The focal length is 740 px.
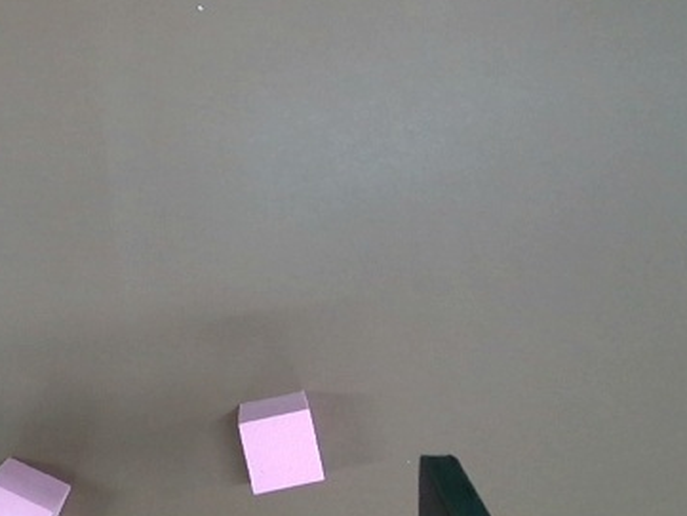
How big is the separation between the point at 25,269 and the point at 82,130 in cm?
13.7

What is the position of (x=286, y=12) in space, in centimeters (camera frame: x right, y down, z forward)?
(-5.2, -22.3, 65.5)

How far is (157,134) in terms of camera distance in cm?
64.9

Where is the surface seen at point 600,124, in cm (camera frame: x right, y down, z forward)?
(23.1, -12.2, 69.1)

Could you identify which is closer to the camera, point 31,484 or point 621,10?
point 31,484

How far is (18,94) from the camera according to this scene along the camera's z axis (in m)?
0.633

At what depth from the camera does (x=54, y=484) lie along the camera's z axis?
644mm

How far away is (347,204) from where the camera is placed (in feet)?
2.203

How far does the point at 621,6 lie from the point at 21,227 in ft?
1.909

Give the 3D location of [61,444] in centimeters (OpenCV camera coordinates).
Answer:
(-25.6, 17.0, 65.7)

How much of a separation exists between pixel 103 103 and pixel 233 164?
0.131 m

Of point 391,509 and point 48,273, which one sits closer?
point 48,273

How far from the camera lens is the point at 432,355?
68.8cm

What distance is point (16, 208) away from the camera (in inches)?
25.17

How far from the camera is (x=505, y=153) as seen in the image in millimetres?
684

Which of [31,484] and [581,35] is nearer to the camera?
[31,484]

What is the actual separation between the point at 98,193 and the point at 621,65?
48.9cm

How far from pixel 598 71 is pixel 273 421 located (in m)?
0.426

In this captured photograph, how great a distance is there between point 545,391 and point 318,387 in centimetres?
20.4

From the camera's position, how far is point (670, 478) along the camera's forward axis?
71.6 centimetres

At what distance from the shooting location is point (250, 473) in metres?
0.616
